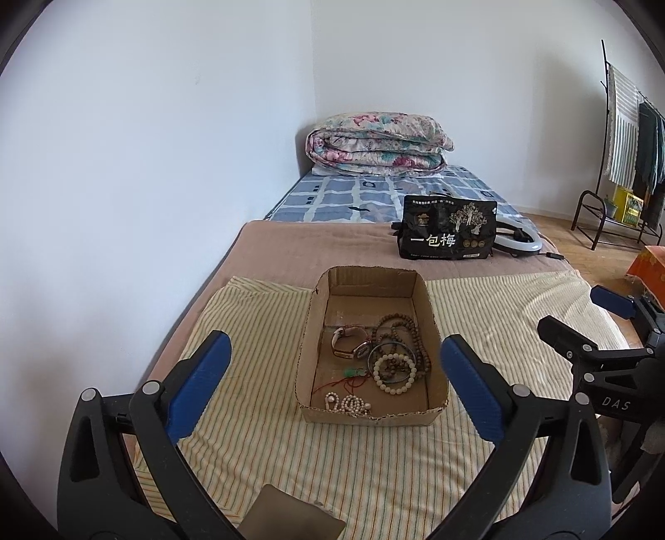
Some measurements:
Operator: Which one is farther, camera-wise: the watch @ column 347, row 341 or the spot at pixel column 444, row 416?
Robot: the watch @ column 347, row 341
Operator: In this image, is the green charm @ column 353, row 373 over 0.6 m away from the camera? Reply YES or NO.
Robot: NO
Operator: Which one is farther, camera-wise: the striped cloth @ column 258, row 436 or the black printed bag @ column 447, row 235?
Robot: the black printed bag
Operator: Depth of the folded floral quilt @ column 376, row 143 from the viewer?
Robot: 1.155 m
Operator: is the shallow cardboard box @ column 429, row 320 more distant from the lens than the spot at pixel column 376, row 149
Reply YES or NO.
Robot: NO
Operator: Find the distance between the spot at pixel column 418, row 397 and the camera.
Robot: 0.291 m
